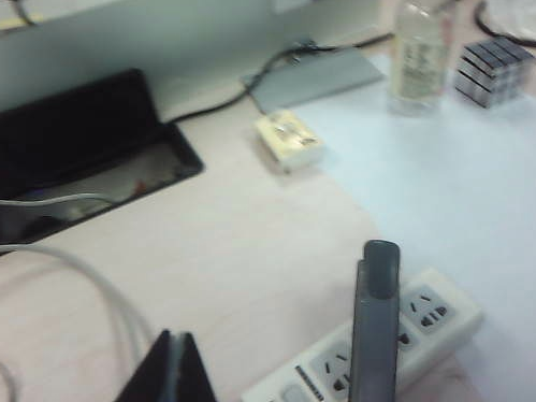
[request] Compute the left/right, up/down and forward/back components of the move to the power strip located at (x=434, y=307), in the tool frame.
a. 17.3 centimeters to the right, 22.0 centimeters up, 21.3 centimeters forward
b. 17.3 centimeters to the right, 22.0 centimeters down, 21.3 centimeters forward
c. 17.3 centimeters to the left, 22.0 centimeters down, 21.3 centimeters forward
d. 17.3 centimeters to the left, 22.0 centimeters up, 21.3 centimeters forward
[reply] b
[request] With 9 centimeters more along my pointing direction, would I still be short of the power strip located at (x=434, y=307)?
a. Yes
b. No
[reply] a
